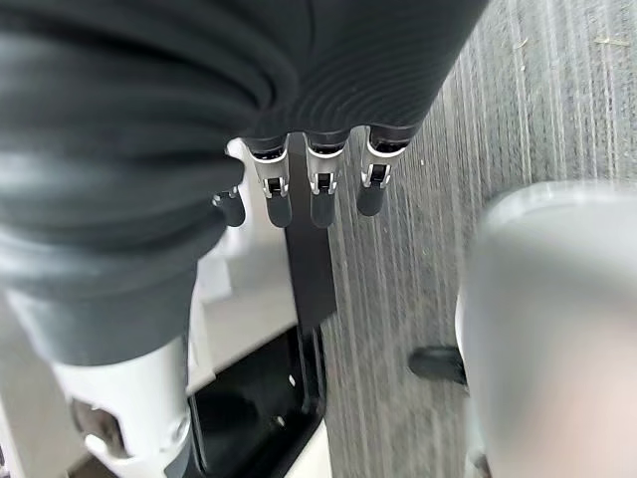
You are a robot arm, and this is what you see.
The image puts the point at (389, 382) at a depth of 27.9 inches.
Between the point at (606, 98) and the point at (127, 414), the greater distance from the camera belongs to the point at (606, 98).
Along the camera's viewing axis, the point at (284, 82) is 2.5 inches out.
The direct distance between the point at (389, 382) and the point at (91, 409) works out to 28.3 inches.
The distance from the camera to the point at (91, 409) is 3.2 inches.
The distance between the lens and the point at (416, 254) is 24.4 inches.
